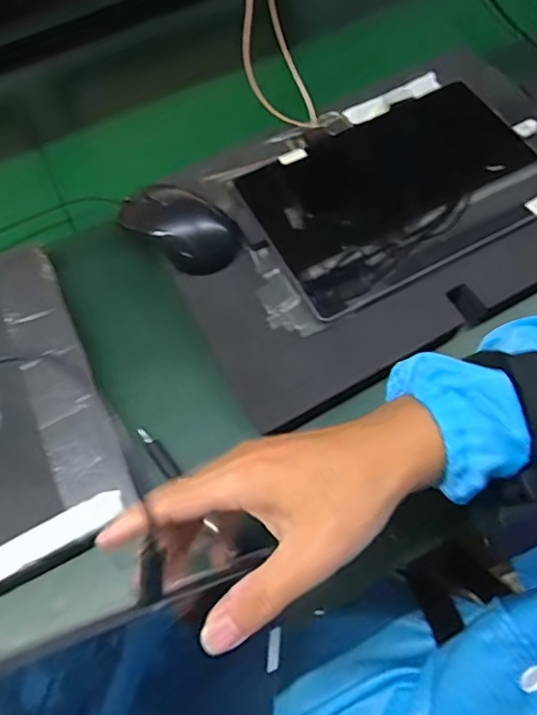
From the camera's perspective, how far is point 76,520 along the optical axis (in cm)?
40.6

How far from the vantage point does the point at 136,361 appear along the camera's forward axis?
1.545ft

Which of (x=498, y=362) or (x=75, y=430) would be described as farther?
(x=75, y=430)

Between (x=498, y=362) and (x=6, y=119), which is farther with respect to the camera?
(x=6, y=119)

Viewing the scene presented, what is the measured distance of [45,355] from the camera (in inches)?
17.98

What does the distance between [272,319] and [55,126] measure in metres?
0.46

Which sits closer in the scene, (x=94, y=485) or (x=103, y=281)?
(x=94, y=485)

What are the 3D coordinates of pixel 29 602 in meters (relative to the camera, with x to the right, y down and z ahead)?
(-0.169, 0.171, 0.416)

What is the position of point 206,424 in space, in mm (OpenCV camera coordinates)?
(-49, 52, 458)

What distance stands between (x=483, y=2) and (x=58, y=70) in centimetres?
48.8

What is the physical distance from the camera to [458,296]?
1.533ft

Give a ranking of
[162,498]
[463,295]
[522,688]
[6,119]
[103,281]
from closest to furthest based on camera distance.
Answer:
[162,498] < [522,688] < [463,295] < [103,281] < [6,119]

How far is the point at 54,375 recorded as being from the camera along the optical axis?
45.1 cm

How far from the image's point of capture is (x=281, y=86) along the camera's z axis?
55.0 centimetres

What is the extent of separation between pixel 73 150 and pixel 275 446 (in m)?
0.59

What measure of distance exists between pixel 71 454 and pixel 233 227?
22.3 centimetres

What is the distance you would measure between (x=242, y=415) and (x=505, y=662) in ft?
0.83

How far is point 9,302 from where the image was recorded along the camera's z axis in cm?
47.7

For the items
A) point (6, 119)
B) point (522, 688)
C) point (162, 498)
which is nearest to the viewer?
point (162, 498)

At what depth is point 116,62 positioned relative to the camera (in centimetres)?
66.2

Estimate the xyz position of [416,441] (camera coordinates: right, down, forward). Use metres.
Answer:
(0.078, 0.044, 0.308)

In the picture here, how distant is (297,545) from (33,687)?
0.12m

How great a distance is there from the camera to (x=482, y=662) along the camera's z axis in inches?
17.06
